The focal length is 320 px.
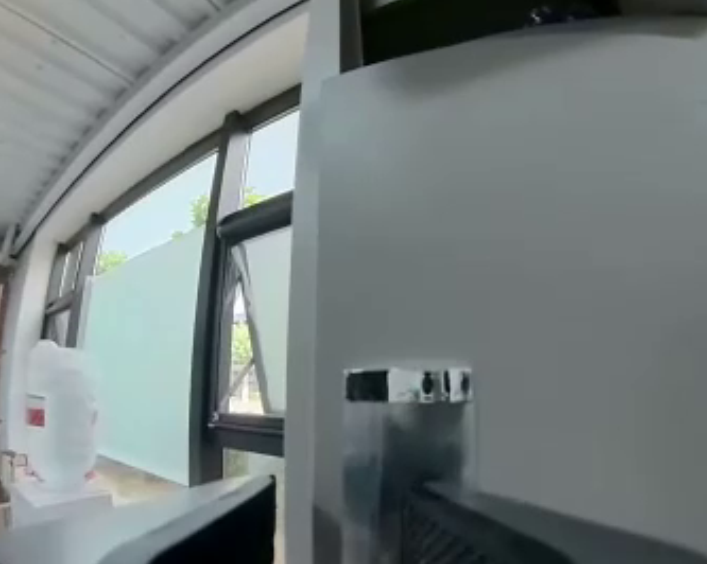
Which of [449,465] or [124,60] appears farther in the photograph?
[124,60]

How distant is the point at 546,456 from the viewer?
0.268ft

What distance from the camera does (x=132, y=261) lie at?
1.882 meters

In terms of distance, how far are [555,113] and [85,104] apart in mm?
2686

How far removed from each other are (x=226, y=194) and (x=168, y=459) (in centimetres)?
133.9

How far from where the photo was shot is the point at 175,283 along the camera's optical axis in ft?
5.213

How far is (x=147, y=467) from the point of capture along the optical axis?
1.363 meters

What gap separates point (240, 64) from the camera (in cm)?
138.7

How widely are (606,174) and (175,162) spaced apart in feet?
7.694

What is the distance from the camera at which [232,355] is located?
1314mm

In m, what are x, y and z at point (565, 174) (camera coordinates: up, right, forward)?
(0.043, 0.080, 0.109)

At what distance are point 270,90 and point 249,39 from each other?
0.289m

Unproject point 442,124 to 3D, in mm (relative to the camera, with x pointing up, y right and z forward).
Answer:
(72, 40, 137)

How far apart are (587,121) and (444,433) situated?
135mm

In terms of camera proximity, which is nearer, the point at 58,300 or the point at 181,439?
the point at 181,439

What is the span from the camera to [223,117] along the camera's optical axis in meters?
1.692

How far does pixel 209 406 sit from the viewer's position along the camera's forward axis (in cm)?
114.6

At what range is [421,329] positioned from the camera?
111 millimetres

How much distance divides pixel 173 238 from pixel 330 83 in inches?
72.80

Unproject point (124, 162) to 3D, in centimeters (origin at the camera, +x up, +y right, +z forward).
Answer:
(86.3, -154.7, 189.1)

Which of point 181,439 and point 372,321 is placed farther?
point 181,439

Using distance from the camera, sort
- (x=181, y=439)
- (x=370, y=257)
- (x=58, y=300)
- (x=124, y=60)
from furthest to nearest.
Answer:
1. (x=58, y=300)
2. (x=124, y=60)
3. (x=181, y=439)
4. (x=370, y=257)

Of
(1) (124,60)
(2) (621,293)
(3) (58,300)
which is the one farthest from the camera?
(3) (58,300)
